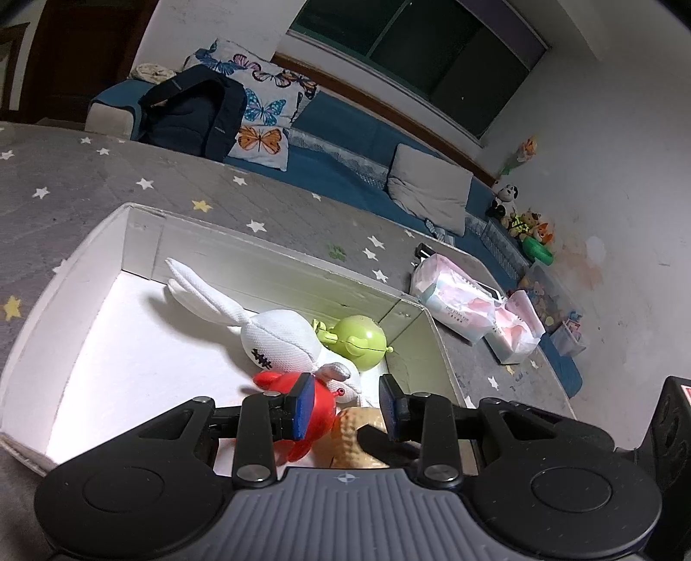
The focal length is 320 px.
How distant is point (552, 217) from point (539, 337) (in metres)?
1.95

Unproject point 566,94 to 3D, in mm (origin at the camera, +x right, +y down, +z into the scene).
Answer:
(1748, -1659, 1691)

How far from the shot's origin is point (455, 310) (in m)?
0.40

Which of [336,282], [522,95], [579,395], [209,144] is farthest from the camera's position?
[522,95]

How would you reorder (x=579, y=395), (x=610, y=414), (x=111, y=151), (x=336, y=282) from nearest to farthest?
1. (x=336, y=282)
2. (x=111, y=151)
3. (x=610, y=414)
4. (x=579, y=395)

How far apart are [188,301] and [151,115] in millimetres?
1018

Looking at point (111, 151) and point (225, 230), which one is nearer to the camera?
point (225, 230)

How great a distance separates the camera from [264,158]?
1.24 meters

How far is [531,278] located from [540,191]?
0.79 metres

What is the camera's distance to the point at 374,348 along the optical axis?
0.25 m

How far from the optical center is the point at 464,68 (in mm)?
1985

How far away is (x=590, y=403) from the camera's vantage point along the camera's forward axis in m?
1.47

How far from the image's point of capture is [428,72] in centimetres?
200.6

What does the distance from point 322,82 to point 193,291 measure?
2.00 meters

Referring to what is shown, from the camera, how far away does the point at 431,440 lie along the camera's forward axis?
0.07 meters

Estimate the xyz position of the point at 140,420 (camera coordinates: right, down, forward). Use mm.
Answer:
(-125, 72, 152)

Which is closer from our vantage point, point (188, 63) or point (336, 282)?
point (336, 282)

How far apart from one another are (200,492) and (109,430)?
0.14m

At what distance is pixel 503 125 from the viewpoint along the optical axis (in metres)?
2.26

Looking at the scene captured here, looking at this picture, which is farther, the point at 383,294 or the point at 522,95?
the point at 522,95

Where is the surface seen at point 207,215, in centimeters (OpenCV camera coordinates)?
(-15.8, -9.5, 32.3)

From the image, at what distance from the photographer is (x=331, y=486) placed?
2.21 inches

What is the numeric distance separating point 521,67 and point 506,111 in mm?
488
